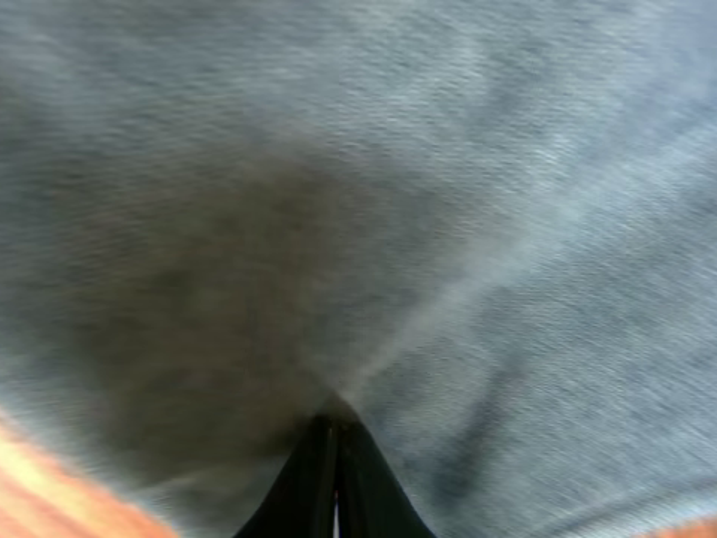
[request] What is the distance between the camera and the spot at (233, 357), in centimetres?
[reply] 9.4 cm
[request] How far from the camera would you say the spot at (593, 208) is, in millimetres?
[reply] 96 mm
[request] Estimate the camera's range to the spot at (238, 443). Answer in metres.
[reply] 0.099 m
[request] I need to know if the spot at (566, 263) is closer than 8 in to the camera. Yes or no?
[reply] yes
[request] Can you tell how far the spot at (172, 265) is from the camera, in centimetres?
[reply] 8.8 cm
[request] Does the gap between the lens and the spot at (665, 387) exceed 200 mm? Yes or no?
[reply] no
